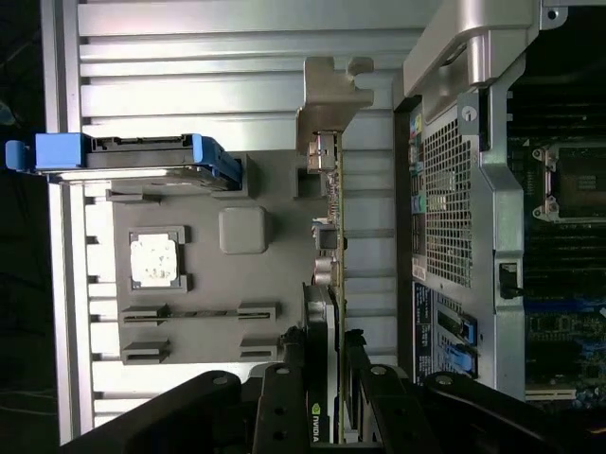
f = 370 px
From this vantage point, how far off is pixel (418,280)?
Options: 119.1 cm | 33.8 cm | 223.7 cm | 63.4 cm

33.8 cm

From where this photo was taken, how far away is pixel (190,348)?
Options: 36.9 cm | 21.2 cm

36.9 cm

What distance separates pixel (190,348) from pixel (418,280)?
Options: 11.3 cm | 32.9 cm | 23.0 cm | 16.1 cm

23.0 cm

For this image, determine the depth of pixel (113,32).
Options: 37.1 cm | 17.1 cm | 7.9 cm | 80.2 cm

37.1 cm

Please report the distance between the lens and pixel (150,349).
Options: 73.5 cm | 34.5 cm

34.5 cm

